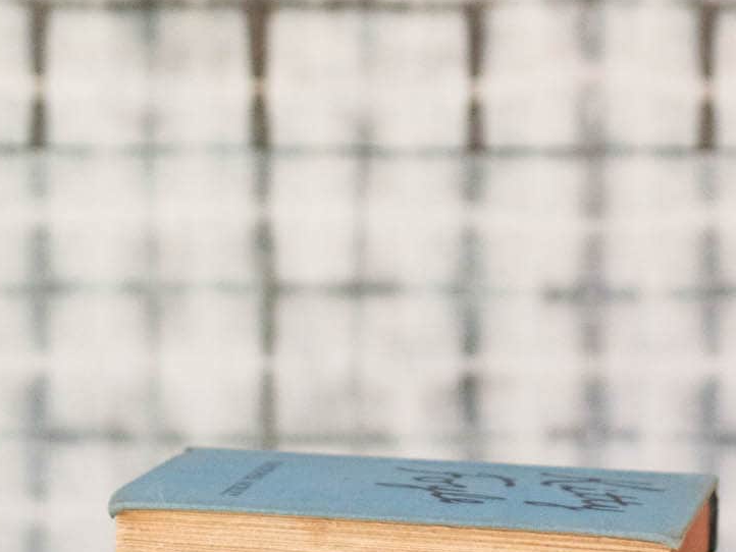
**How far away from the viewer does the blue hardcover book seen at (421, 532) sit? In inches, please. Answer in JSON.**
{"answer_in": 24.8}

